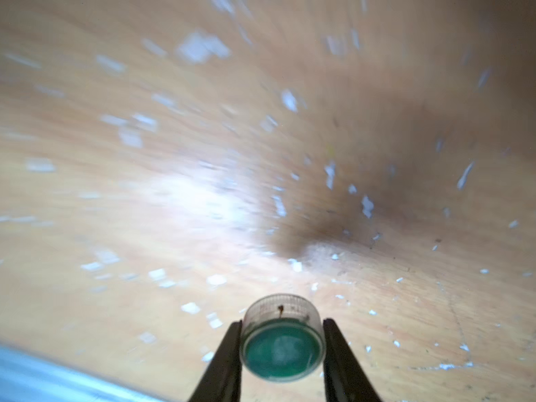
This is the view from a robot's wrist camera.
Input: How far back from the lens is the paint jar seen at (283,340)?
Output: Approx. 7.6 centimeters
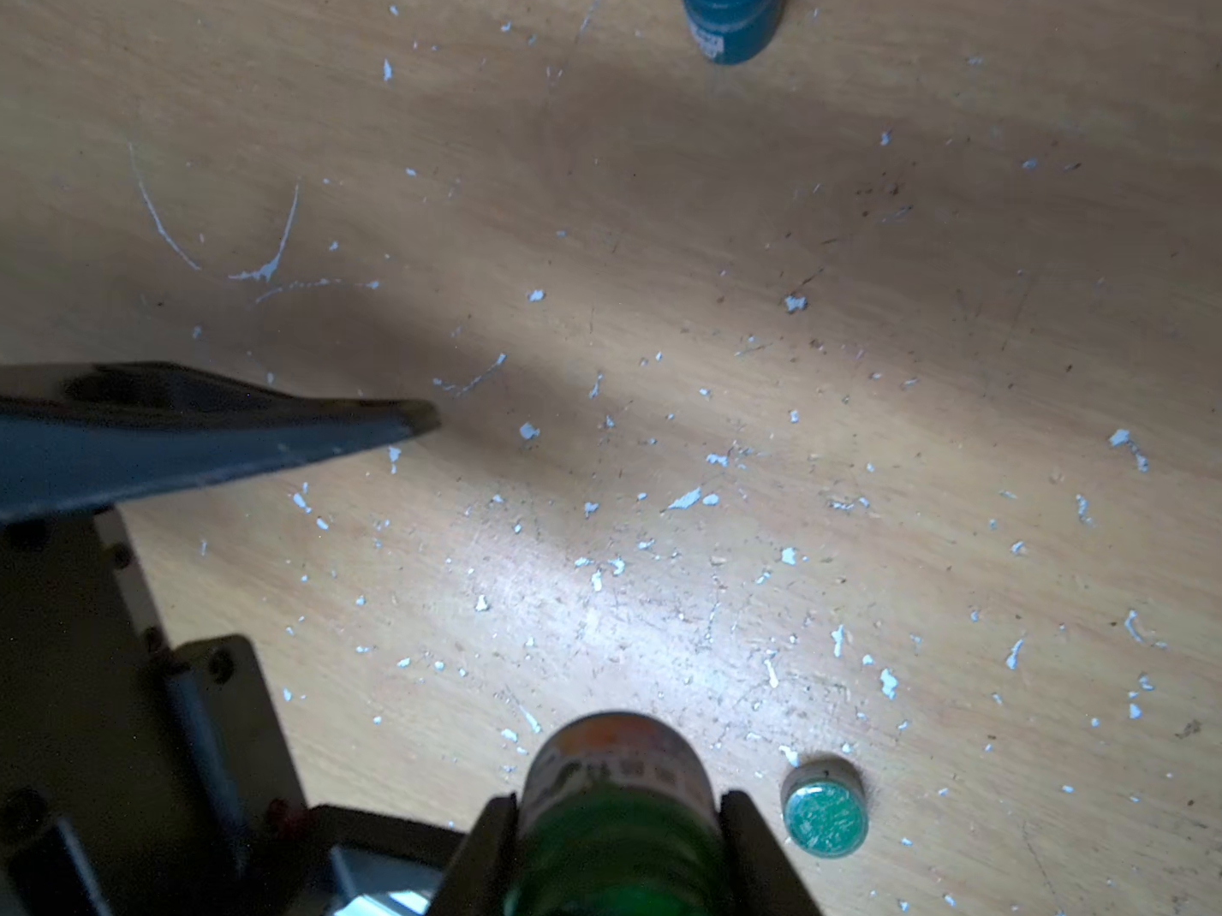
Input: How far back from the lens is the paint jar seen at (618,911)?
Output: Approx. 7.1 centimeters
